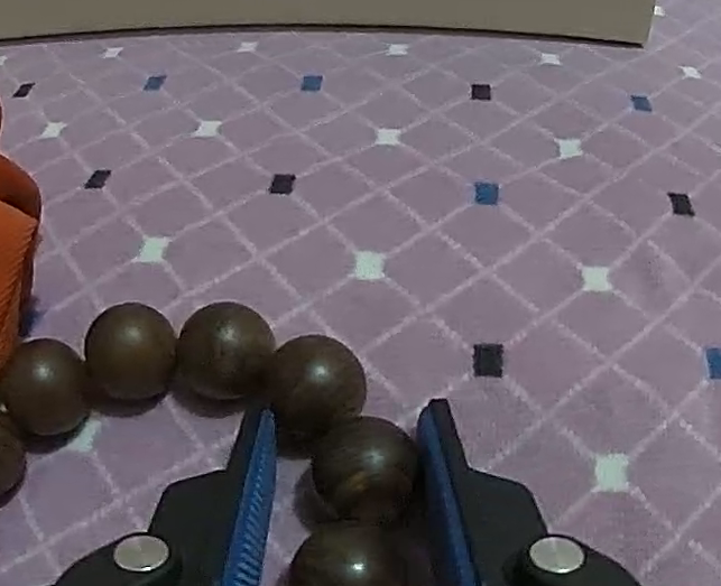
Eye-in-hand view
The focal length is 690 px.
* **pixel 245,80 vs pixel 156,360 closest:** Pixel 156,360.
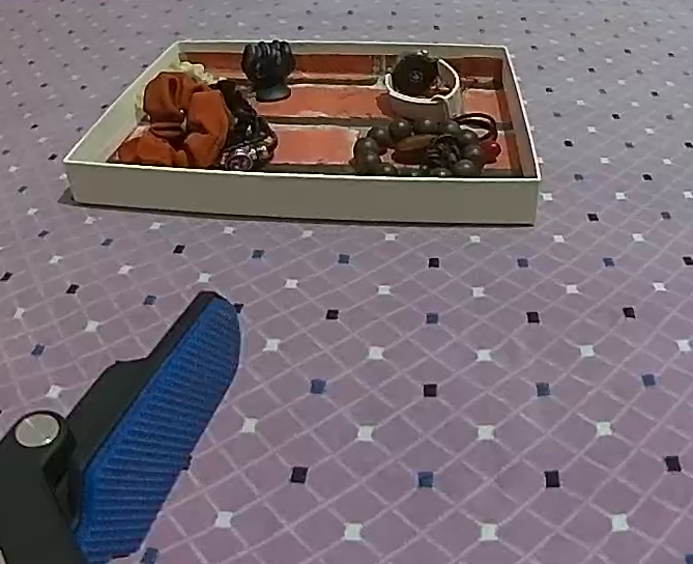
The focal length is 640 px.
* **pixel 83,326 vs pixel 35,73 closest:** Pixel 83,326.
